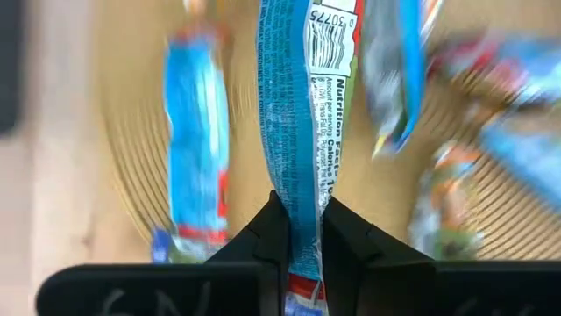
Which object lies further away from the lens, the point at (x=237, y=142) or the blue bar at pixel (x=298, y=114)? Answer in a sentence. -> Between the point at (x=237, y=142) and the blue bar at pixel (x=298, y=114), the one lying at greater depth is the point at (x=237, y=142).
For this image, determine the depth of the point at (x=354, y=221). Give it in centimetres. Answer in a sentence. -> From where the picture was taken, the point at (x=354, y=221) is about 7.7 centimetres away.
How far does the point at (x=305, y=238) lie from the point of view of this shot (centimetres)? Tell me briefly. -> The point at (x=305, y=238) is at a depth of 8.5 centimetres.
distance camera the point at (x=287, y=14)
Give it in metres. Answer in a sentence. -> The camera is separated from the point at (x=287, y=14) by 0.079 metres.
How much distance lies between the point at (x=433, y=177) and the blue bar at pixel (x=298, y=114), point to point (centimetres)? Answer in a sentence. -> Measured in 3D, the distance from the point at (x=433, y=177) to the blue bar at pixel (x=298, y=114) is 11.6 centimetres.
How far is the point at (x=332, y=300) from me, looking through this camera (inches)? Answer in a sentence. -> From where the picture was taken, the point at (x=332, y=300) is about 3.2 inches away.
